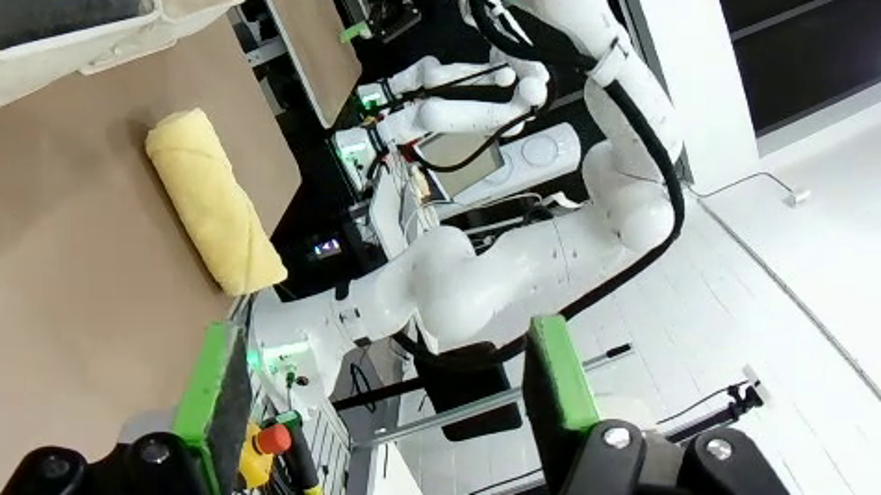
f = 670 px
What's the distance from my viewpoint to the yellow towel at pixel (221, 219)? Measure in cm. 71.5 cm
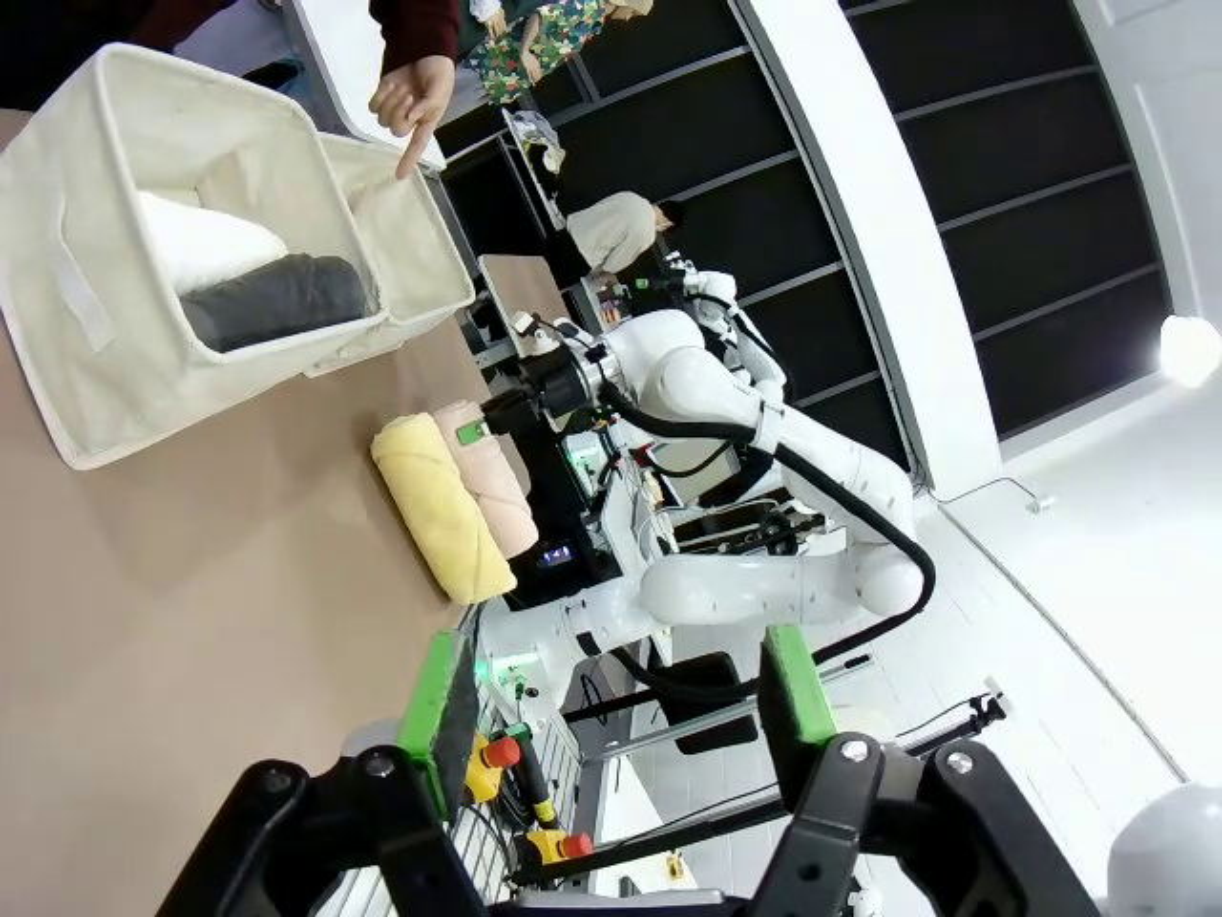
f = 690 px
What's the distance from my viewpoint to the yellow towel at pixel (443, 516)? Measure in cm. 71.3 cm
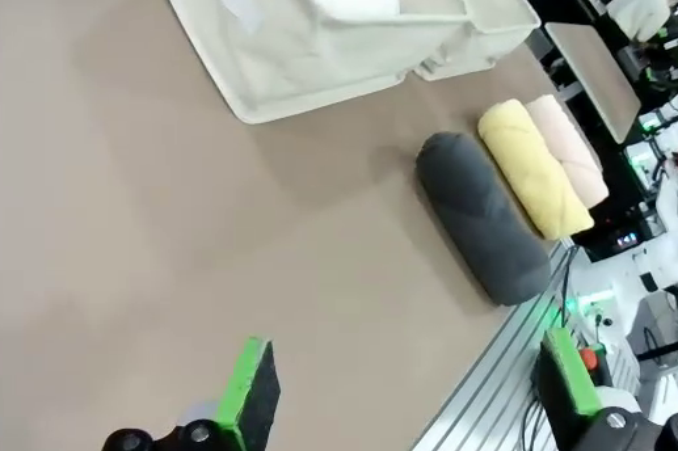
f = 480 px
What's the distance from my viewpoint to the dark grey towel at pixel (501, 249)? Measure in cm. 49.5 cm
